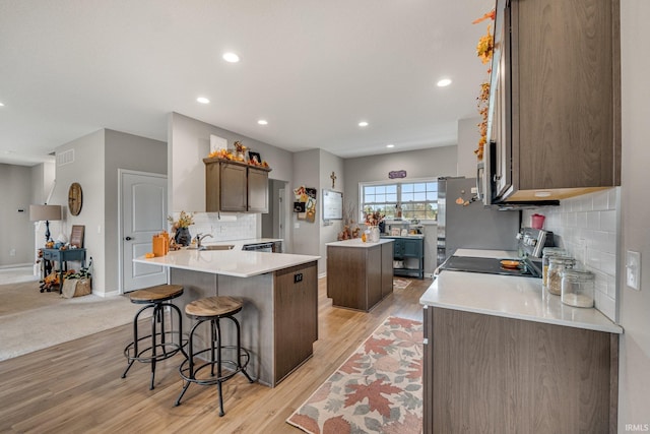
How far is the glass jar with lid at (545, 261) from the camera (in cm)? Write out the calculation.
Edge pixels: (564, 249), (543, 284)
Physical size ≈ 23.3 cm
Apparent size = √((564 − 543)² + (284 − 249)²) = 41 px
Focal length ≈ 270 px
Depth = focal length × physical size / apparent size = 270 × 23.3 / 41 = 153.4 cm
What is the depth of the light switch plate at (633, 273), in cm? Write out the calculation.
Edge pixels: (633, 251), (633, 289)
Physical size ≈ 12.3 cm
Apparent size = 289 − 251 = 38 px
Depth = focal length × physical size / apparent size = 270 × 12.3 / 38 = 87.4 cm
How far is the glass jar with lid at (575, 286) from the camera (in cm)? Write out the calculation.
Edge pixels: (579, 269), (579, 307)
Physical size ≈ 17.2 cm
Apparent size = 307 − 269 = 38 px
Depth = focal length × physical size / apparent size = 270 × 17.2 / 38 = 122.2 cm
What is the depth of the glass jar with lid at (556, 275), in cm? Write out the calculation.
Edge pixels: (559, 255), (559, 295)
Physical size ≈ 20.4 cm
Apparent size = 295 − 255 = 40 px
Depth = focal length × physical size / apparent size = 270 × 20.4 / 40 = 137.7 cm
